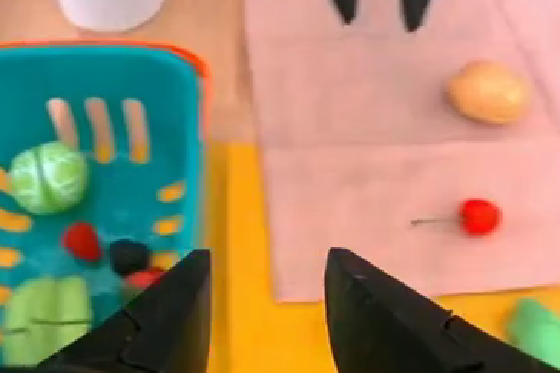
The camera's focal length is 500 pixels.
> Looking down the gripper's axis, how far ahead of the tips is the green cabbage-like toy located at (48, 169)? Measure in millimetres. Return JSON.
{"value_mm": 209}
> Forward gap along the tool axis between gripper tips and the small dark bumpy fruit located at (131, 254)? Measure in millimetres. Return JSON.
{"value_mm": 187}
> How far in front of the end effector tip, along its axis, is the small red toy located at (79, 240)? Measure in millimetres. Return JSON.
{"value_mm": 190}
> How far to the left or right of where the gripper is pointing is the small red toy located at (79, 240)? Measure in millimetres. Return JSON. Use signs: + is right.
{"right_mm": -105}
